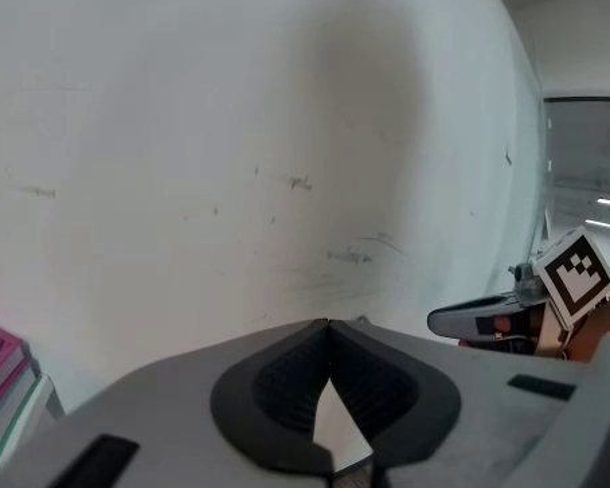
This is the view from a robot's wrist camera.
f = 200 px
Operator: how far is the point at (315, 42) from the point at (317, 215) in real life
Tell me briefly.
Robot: Straight line: 221 millimeters.
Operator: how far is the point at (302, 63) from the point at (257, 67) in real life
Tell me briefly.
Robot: Straight line: 56 millimeters.
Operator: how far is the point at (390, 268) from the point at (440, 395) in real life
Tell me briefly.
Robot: Straight line: 302 millimeters.
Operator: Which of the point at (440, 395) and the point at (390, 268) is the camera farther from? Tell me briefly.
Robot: My answer is the point at (390, 268).
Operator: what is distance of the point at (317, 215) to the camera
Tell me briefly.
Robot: I'd say 248 millimeters.
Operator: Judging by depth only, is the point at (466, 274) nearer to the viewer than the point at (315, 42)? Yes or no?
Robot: no
